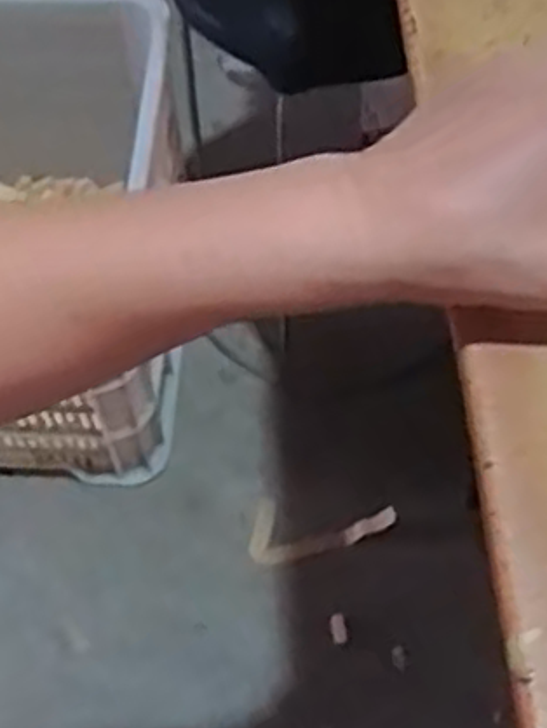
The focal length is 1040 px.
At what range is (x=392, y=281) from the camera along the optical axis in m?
0.336

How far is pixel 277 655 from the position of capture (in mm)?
1070

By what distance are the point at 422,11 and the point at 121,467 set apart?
807 mm

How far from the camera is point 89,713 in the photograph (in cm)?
105.6

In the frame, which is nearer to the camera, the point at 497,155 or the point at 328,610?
the point at 497,155

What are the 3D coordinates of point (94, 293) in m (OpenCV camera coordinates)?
(-0.058, -0.023, 0.339)

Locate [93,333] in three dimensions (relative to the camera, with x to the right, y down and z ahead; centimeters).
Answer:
(-5.9, -1.0, 34.2)

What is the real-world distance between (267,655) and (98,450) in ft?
0.949

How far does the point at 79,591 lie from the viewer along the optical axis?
3.676ft

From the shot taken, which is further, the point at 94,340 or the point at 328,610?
the point at 328,610

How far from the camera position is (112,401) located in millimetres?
1040

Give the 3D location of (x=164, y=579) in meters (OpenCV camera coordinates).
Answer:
(-0.119, 0.235, 1.125)

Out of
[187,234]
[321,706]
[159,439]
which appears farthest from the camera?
[159,439]

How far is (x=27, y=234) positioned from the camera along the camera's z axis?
33.8 cm

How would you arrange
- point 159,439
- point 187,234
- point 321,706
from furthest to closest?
1. point 159,439
2. point 321,706
3. point 187,234

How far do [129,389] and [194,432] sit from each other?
6.85 inches

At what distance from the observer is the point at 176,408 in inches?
47.70

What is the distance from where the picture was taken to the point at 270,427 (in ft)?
3.921

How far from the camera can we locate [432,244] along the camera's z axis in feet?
1.092

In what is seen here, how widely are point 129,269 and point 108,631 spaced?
2.740 ft

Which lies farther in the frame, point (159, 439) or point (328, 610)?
point (159, 439)

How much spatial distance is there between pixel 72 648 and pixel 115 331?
82.5cm

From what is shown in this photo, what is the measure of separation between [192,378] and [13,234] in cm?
88.8
